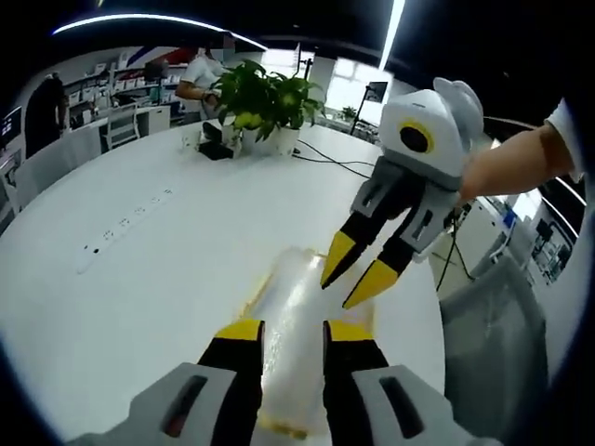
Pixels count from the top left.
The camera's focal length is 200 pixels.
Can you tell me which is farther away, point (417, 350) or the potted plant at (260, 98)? The potted plant at (260, 98)
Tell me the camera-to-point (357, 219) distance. ~0.160 meters
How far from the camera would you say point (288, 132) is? ~0.568 meters
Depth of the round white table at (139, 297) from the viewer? ~0.181 meters
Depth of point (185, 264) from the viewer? ~0.242 meters
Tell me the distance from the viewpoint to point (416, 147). ~0.112 meters
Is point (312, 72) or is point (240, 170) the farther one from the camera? Point (312, 72)
